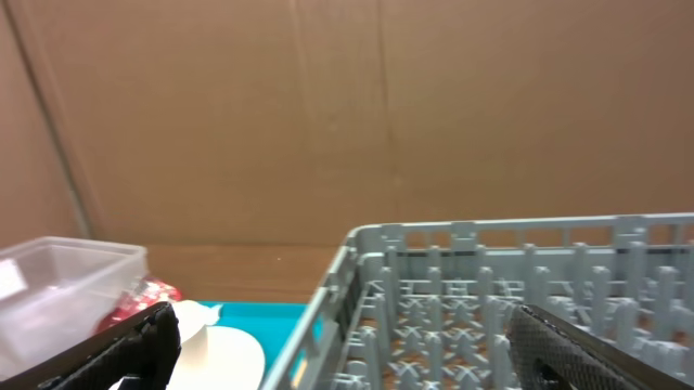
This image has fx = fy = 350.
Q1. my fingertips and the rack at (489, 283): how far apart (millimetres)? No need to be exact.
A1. 400 mm

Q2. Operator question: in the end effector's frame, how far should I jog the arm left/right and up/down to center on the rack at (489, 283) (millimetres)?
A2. right: 182 mm and down: 215 mm

